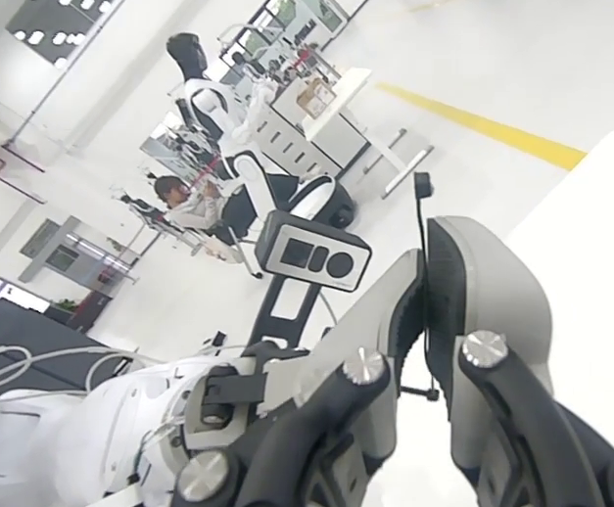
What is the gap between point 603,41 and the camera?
1.882 metres

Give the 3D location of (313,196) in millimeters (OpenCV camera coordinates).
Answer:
(89, -398, 3094)

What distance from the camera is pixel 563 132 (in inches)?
68.23

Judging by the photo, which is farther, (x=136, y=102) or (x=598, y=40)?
(x=136, y=102)

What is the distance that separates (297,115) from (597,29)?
214.6 cm

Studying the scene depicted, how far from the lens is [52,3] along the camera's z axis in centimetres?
740.1

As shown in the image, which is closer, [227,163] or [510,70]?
[510,70]

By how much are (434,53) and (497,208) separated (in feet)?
9.551

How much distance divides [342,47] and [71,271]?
5270 millimetres

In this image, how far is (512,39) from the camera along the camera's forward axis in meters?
2.800

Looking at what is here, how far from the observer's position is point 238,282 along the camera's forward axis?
4.467m

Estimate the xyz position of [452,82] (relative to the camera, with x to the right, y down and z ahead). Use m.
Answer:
(1.153, -1.349, 3.219)

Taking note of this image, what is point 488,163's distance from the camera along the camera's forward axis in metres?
2.103

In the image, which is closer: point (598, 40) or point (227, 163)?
point (598, 40)

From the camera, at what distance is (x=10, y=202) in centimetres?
773.4

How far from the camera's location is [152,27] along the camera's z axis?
7233 mm

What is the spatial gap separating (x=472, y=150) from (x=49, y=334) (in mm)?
4956

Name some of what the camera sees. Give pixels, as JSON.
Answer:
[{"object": "zip tie", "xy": [424, 183]}]
